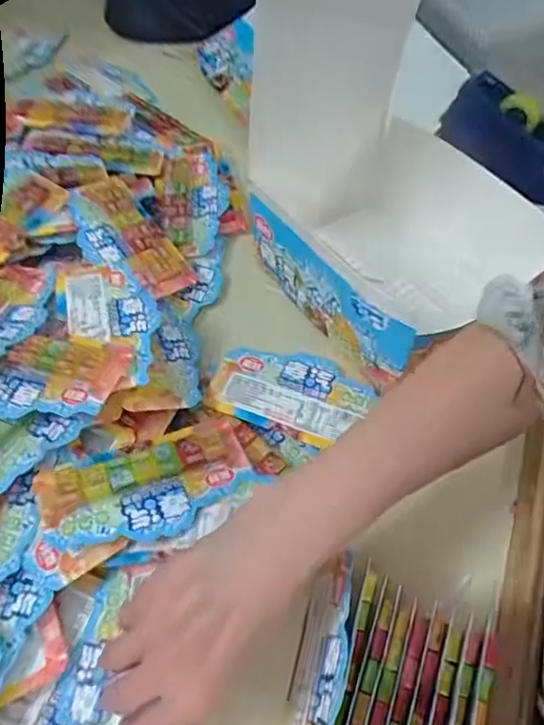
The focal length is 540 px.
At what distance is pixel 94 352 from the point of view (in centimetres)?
40.4

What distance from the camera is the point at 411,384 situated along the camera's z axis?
0.313 m

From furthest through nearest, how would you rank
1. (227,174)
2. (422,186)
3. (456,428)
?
(227,174), (422,186), (456,428)

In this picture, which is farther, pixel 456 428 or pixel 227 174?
pixel 227 174

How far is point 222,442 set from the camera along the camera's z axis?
410 millimetres

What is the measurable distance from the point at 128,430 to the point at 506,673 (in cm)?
30.2

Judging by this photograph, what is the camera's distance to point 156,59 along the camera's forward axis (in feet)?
2.521

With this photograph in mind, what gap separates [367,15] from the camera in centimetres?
47.6

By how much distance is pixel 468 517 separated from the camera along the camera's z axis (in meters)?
0.454

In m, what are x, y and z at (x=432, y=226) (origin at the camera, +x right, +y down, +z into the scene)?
(0.150, -0.127, 0.507)

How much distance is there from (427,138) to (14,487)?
0.444 meters

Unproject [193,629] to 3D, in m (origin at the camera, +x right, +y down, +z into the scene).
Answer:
(-0.040, 0.134, 0.273)

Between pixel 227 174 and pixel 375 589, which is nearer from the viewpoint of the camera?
pixel 375 589

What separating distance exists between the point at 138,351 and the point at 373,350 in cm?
18.2

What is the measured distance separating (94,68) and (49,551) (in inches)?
24.25

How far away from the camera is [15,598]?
34.8 cm

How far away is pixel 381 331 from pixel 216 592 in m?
0.217

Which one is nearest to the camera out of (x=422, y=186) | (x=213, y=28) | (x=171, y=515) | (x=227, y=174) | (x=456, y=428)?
(x=456, y=428)

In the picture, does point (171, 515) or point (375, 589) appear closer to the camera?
point (375, 589)

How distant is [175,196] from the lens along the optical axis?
56.5 centimetres

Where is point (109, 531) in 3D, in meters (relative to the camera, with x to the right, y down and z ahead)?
(-0.107, 0.112, 0.359)

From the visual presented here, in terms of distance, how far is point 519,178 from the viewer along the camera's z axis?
565 mm

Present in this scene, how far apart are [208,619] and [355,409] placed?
0.214m
